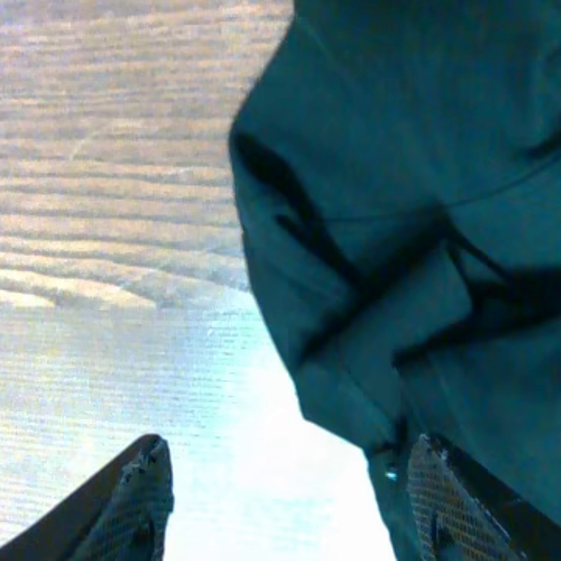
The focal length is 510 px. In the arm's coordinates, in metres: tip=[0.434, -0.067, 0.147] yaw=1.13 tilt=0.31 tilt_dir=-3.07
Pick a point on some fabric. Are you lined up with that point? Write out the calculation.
Fabric: pixel (515, 250)
Spot straight below the gripper: (338, 295)
Offset right in the picture ≈ 0.078 m
Offset up in the picture ≈ 0.022 m
Picture right, in the arm's axes = (cos(yaw), sin(yaw)) = (cos(1.13), sin(1.13)) = (0.427, 0.904)
Picture up, in the arm's axes = (-sin(yaw), cos(yaw)) = (-0.904, 0.427)
Move = offset right × picture right + offset up × picture up = 0.078 × (0.427, 0.904) + 0.022 × (-0.904, 0.427) = (0.013, 0.080) m
Goal = tip + move = (0.434, -0.067) + (0.013, 0.080) = (0.447, 0.013) m
Distance to move = √(0.013² + 0.080²) = 0.081 m
Lined up (within 0.02 m)? 0.081 ≥ 0.02, so no
